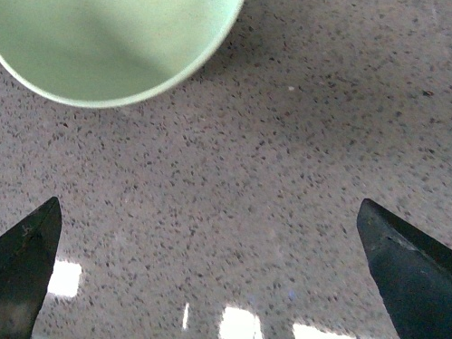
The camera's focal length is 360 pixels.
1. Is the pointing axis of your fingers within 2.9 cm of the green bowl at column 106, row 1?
no
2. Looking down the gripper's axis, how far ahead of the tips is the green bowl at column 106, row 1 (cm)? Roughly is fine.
about 15 cm
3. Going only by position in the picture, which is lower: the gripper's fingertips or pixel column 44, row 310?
pixel column 44, row 310
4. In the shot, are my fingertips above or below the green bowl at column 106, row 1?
below
